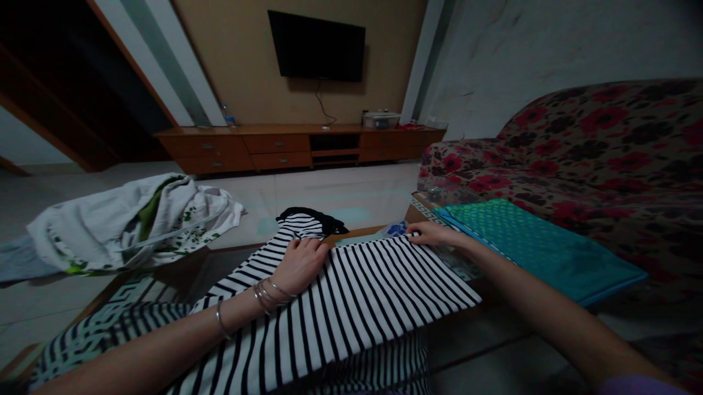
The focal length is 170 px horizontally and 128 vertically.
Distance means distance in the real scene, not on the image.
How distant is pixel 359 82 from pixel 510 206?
6.824ft

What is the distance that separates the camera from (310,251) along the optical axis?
31.7 centimetres

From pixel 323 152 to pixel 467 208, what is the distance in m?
1.452

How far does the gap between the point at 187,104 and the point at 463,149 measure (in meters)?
2.040

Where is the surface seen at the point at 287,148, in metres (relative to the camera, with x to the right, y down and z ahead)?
(-0.592, -0.641, 1.511)

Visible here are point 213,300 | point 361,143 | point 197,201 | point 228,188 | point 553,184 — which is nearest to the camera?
point 213,300

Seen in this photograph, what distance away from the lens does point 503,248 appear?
1.264ft

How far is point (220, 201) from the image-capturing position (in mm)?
456

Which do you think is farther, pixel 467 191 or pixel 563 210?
pixel 467 191

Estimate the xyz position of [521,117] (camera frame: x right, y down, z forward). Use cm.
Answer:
(104.6, -71.1, 106.5)

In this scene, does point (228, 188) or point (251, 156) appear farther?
point (228, 188)

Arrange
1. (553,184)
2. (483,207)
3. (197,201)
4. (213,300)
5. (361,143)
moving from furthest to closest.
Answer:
(361,143), (553,184), (483,207), (197,201), (213,300)

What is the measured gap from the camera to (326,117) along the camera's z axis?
174.0 cm

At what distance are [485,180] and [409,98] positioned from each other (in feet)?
5.500

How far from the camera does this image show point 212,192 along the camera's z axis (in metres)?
0.483

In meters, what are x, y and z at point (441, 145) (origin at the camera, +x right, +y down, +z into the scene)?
(0.517, -0.456, 1.021)

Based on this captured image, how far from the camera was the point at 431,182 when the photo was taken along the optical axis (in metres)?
1.149

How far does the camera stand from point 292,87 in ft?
5.010

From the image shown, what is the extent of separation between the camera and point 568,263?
0.351 m

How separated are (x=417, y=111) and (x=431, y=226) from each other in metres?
2.352

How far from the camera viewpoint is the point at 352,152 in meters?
1.732

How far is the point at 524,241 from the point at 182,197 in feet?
2.630

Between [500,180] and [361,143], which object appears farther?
[361,143]
